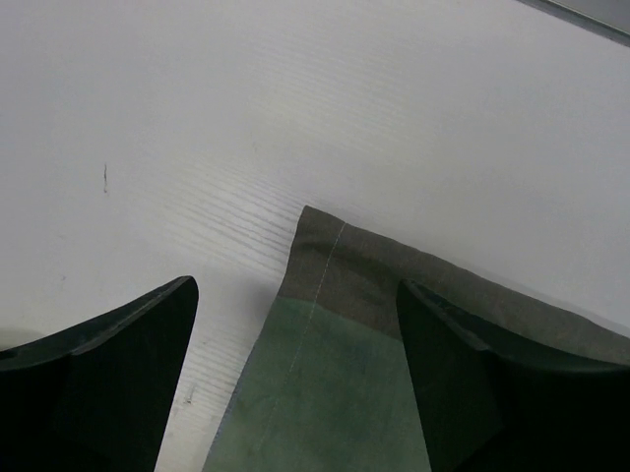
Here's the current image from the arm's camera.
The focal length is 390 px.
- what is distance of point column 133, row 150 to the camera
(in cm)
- ~21.6 centimetres
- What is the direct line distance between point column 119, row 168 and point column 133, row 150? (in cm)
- ~1.3 centimetres
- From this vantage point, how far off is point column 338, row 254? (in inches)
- ~8.2 inches
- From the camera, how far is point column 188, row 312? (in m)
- ~0.142 metres
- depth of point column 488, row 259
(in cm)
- ~20.8 centimetres
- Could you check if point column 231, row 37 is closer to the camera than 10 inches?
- Yes
